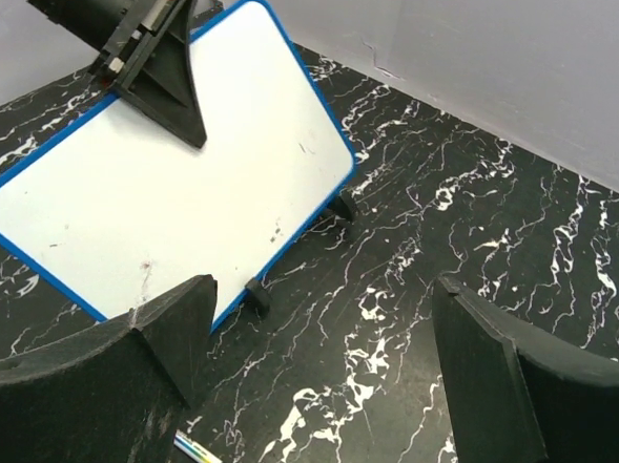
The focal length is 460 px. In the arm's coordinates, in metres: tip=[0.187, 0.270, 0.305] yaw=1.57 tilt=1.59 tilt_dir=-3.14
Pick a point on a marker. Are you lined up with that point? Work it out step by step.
Marker: pixel (197, 453)
Where the gripper would land if lowered vertically: below the image
Offset right in the image ~ -0.088 m
Offset up in the image ~ 0.024 m
Image right, in the arm's axes = (cos(yaw), sin(yaw)) = (cos(1.57), sin(1.57)) = (0.001, 1.000)
Image up, in the arm's axes = (-sin(yaw), cos(yaw)) = (-1.000, 0.001)
Move = offset right * image right + offset up * image up = -0.088 * (0.001, 1.000) + 0.024 * (-1.000, 0.001) = (-0.024, -0.088) m
Goal = tip + move = (0.187, 0.270) + (-0.024, -0.088) = (0.163, 0.182) m
Length of the move = sqrt((-0.024)**2 + (-0.088)**2) = 0.091 m
Lined up (within 0.02 m)? 0.091 >= 0.02, so no
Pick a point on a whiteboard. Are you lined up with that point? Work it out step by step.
Whiteboard: pixel (128, 211)
Where the gripper would land if lowered vertically: below the image
Offset right in the image ~ -0.148 m
Offset up in the image ~ 0.166 m
Image right, in the arm's axes = (cos(yaw), sin(yaw)) = (cos(1.57), sin(1.57)) = (0.001, 1.000)
Image up, in the arm's axes = (-sin(yaw), cos(yaw)) = (-1.000, 0.001)
Move = offset right * image right + offset up * image up = -0.148 * (0.001, 1.000) + 0.166 * (-1.000, 0.001) = (-0.166, -0.148) m
Goal = tip + move = (0.187, 0.270) + (-0.166, -0.148) = (0.021, 0.122) m
Length of the move = sqrt((-0.166)**2 + (-0.148)**2) = 0.222 m
Lined up (within 0.02 m)? 0.222 >= 0.02, so no
